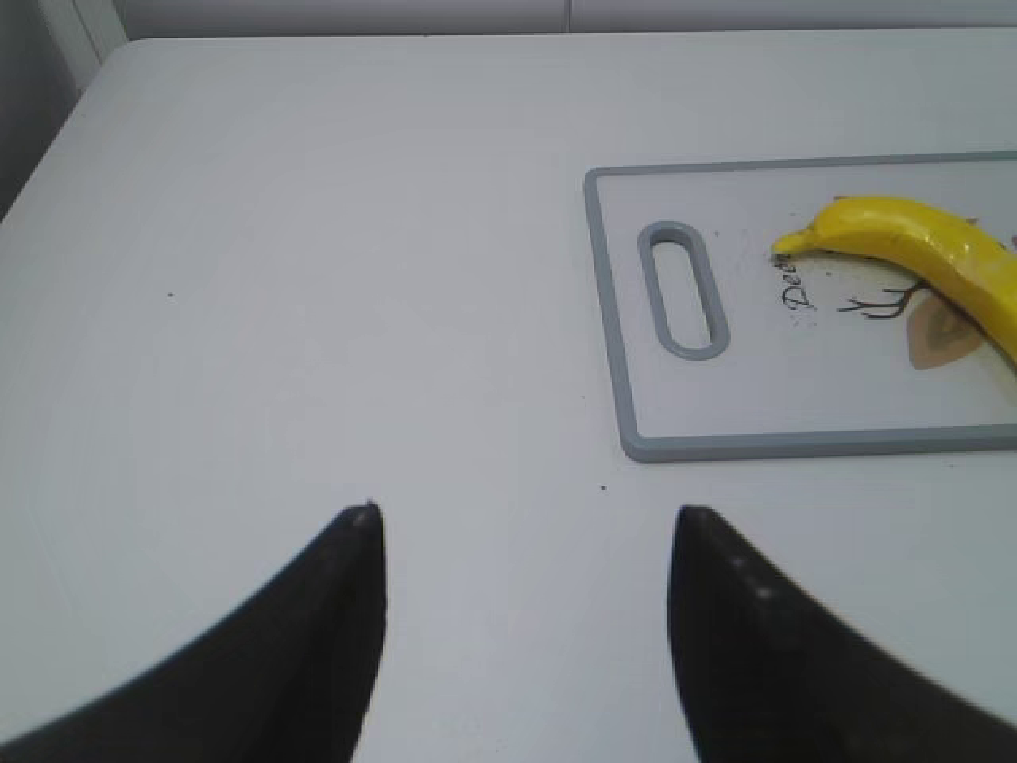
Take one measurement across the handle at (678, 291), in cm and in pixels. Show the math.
Physical size ≈ 4.0 cm
Endpoints: (649, 299), (714, 282)
Size in the image = √((714 − 649)² + (299 − 282)²) = 67 px
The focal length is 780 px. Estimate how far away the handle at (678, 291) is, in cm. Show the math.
Distance from the camera = focal length × physical size ÷ size in the image = 780 × 4.0 ÷ 67 = 46.6 cm
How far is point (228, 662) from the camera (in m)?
0.077
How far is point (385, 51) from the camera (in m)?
0.639
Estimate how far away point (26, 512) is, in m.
0.377
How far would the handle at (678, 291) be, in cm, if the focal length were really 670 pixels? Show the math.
Distance from the camera = focal length × physical size ÷ size in the image = 670 × 4.0 ÷ 67 = 40.0 cm
